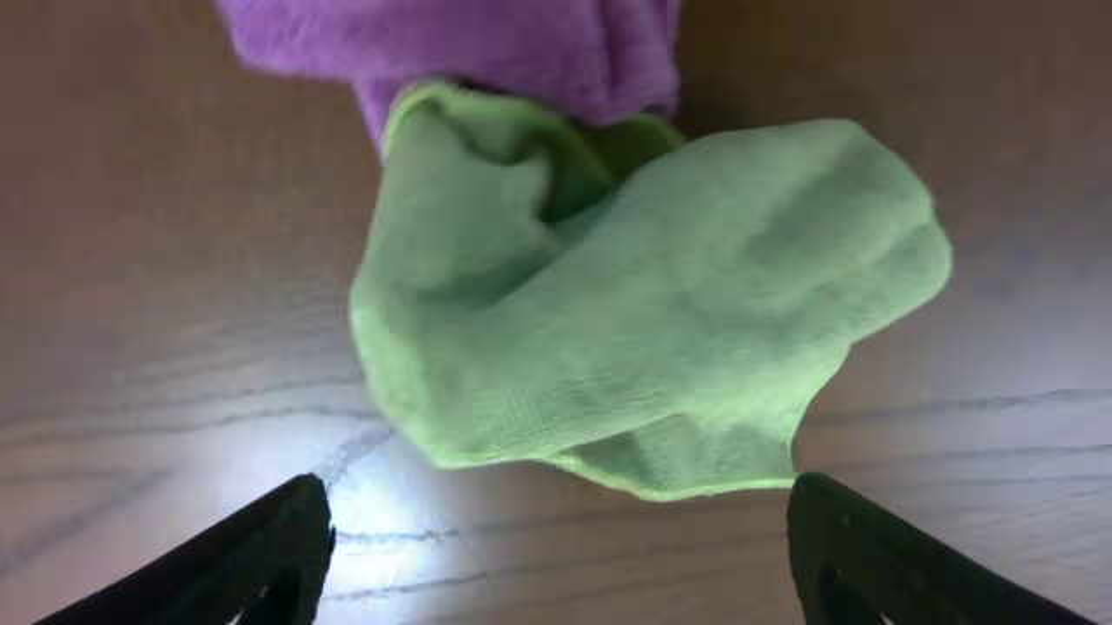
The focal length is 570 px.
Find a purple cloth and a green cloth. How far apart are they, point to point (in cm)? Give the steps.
Purple cloth: at (469, 42), depth: about 15.5 cm
Green cloth: at (643, 330), depth: about 14.2 cm
Offset across the image: about 9.1 cm
Depth offset = 15.5 - 14.2 = 1.3 cm
Straight-line distance = sqrt(offset across the image^2 + depth offset^2) = sqrt(9.1^2 + 1.3^2) = 9.2 cm
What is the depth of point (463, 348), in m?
0.135
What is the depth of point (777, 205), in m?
0.155
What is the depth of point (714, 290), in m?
0.149
